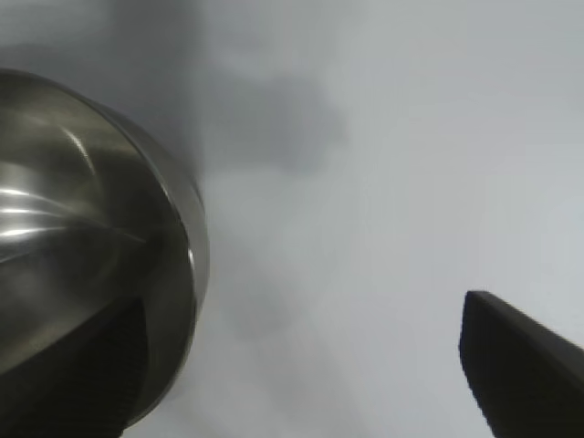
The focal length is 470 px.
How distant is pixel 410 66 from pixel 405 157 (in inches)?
2.04

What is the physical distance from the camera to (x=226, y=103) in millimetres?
291

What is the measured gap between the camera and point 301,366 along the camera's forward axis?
0.995 feet

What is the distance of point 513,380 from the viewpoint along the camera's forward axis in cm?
9.7

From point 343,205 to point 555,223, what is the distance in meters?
0.118

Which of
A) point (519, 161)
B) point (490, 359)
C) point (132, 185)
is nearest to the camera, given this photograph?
point (490, 359)

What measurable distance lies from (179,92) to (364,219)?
0.141 meters

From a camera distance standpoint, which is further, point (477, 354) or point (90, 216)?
point (90, 216)

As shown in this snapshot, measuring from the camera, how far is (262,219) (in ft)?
0.972

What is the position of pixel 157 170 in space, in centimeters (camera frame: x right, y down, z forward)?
(-6.3, -1.8, 21.4)

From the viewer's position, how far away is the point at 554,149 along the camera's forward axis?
259 millimetres

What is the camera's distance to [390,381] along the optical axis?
29.3cm

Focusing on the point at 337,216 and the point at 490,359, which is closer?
the point at 490,359

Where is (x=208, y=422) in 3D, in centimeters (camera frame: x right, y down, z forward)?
(-5.9, 14.6, 32.1)

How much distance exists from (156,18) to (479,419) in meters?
0.315

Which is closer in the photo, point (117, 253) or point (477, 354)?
point (477, 354)

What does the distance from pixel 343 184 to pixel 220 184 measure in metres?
0.079

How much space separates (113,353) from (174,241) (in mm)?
206

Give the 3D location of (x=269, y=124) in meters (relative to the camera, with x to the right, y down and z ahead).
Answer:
(-0.016, -0.052, 0.288)

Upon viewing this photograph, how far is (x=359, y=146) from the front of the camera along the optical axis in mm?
279

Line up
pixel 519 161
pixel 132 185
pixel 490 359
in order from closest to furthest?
pixel 490 359, pixel 519 161, pixel 132 185

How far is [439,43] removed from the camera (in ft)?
0.867

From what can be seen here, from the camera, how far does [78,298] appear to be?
12.50 inches
